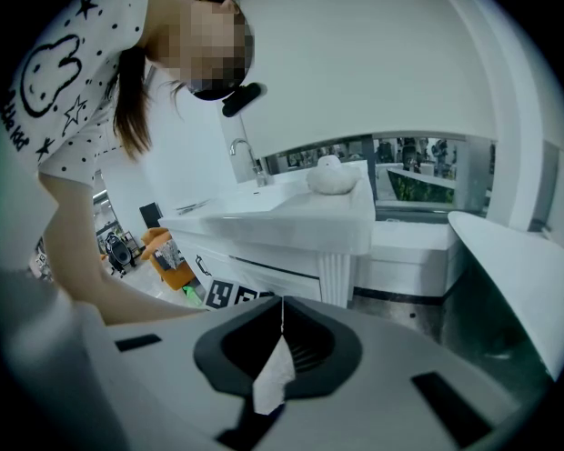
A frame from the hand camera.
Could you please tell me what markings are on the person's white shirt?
Dots, stars and a cartoon face

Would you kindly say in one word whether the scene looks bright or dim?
Bright

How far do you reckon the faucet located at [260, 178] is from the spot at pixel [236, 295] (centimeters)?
58.7

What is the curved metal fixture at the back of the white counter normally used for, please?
It is normally used to supply running water.

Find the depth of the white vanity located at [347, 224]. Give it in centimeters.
12.9

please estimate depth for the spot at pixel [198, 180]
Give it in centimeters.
110.4

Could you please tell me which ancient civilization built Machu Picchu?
The Inca

